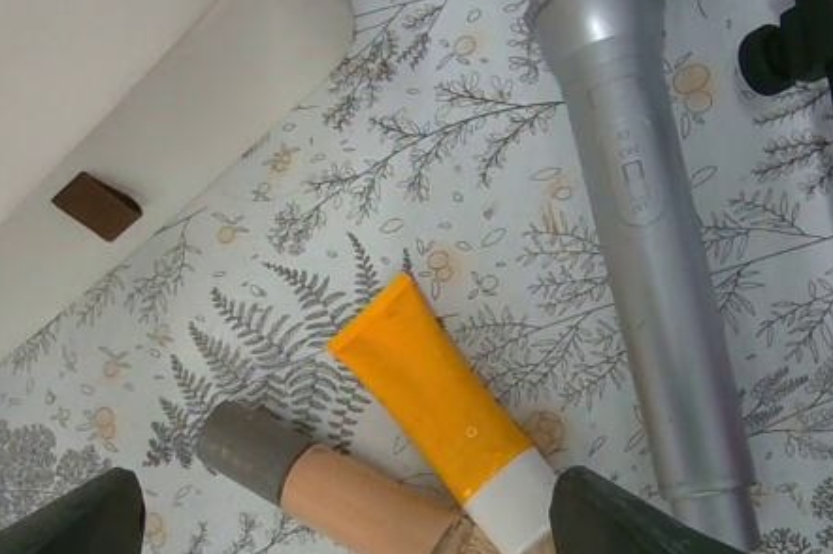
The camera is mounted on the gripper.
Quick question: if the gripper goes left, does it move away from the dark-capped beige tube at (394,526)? yes
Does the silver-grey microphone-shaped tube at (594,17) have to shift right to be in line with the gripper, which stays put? no
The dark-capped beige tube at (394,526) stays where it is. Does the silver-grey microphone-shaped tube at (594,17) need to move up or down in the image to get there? down
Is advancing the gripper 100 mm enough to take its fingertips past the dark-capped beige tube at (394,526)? yes
